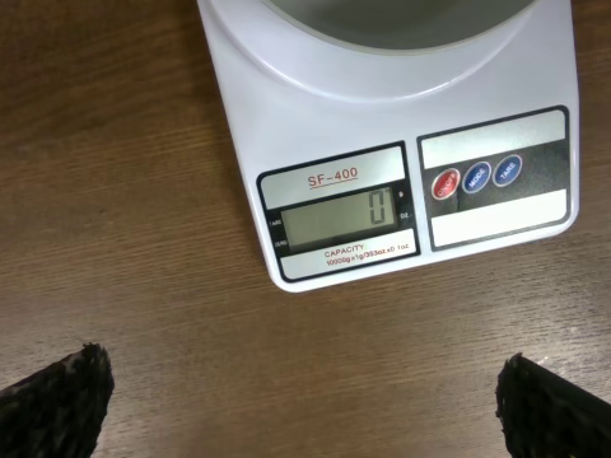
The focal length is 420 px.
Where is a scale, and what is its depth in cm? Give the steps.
Location: (401, 99)
Opposite edges: (234, 145), (578, 145)
Span in the image = 578 − 234 = 344 px
Real span ≈ 15.5 cm
Depth = focal length × real span ÷ span in the image = 420 × 15.5 ÷ 344 = 18.9 cm
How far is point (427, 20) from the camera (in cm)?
18.1
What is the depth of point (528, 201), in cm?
19.4
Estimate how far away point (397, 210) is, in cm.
19.4
